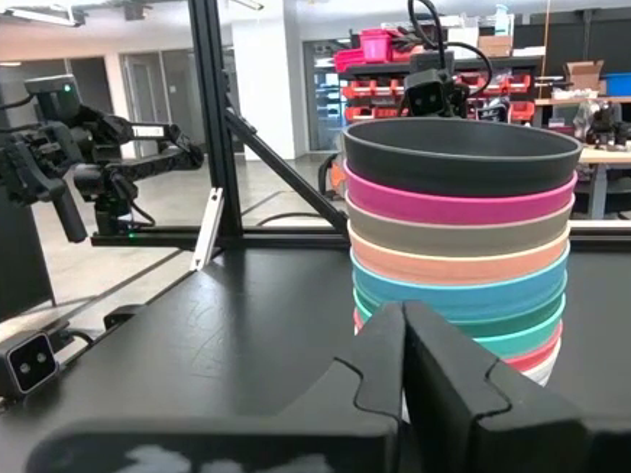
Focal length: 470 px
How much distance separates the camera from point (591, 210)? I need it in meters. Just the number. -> 3.103
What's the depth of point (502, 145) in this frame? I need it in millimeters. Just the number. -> 340
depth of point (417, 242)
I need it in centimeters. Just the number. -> 26.9
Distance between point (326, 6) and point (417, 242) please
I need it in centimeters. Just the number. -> 601.5
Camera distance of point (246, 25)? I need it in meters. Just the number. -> 5.741
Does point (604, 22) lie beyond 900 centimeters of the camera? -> No
